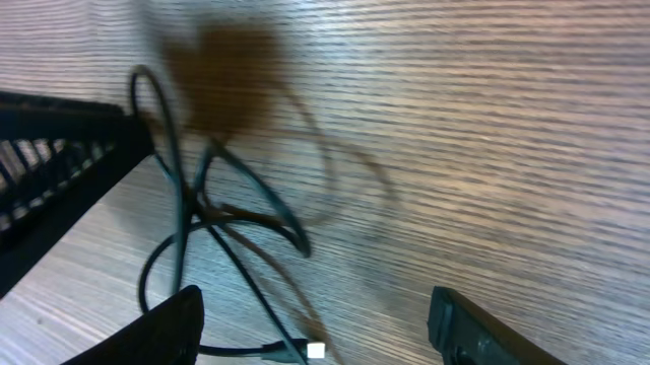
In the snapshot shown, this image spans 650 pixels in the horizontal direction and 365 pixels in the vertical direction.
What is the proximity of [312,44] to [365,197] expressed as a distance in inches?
2.35

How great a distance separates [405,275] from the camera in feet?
0.414

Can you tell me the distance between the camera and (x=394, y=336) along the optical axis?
5.29 inches

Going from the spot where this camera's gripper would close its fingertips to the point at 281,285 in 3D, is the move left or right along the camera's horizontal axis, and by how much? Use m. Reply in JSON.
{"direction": "left", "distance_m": 0.018}

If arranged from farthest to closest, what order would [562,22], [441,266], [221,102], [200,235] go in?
[200,235], [221,102], [441,266], [562,22]

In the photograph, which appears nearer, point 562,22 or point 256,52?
point 562,22

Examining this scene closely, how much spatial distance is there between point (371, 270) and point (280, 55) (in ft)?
0.299

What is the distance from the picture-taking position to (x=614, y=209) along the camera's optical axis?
95mm

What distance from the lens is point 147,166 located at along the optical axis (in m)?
0.170

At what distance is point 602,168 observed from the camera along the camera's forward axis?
9.4 centimetres

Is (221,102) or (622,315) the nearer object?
(622,315)

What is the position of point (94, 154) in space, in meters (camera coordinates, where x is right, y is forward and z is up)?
(-0.087, 0.125, 0.010)

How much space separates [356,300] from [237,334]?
0.075 meters

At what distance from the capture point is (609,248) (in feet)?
0.320

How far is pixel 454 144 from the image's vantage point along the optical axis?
108mm

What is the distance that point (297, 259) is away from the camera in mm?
145

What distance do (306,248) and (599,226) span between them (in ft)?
0.332

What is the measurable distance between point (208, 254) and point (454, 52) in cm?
14.2

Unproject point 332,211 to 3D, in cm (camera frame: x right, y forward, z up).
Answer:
(0.4, 13.2, -1.2)

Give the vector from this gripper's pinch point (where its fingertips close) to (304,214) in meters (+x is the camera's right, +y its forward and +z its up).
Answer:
(-0.007, 0.043, 0.021)

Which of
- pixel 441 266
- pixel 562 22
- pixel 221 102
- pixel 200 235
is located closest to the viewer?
pixel 562 22

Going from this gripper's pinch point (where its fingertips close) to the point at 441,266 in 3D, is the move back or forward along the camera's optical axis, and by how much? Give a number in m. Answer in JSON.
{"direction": "forward", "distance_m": 0.025}

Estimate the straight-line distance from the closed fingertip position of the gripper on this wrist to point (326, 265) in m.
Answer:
0.045

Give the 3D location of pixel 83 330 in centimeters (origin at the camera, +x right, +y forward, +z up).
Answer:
(-17.5, 23.9, -10.9)

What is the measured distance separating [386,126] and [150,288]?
0.552 feet

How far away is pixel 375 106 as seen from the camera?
0.379 feet

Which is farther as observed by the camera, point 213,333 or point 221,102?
point 213,333
